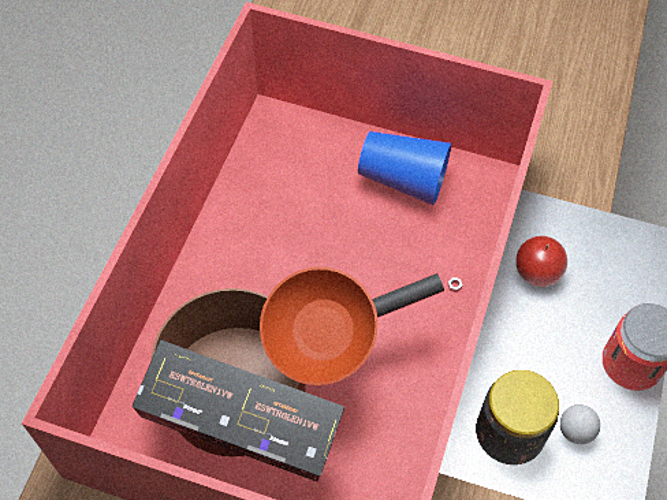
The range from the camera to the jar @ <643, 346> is 1078 millimeters.
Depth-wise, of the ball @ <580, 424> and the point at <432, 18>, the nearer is the ball @ <580, 424>.
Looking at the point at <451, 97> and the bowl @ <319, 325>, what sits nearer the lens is the bowl @ <319, 325>.
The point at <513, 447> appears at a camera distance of 1051 millimeters.
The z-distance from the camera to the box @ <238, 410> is 962 millimeters.
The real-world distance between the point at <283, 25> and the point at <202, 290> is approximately 353 millimeters.
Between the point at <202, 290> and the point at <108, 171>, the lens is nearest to the point at <202, 290>.
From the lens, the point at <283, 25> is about 1241 millimeters away.
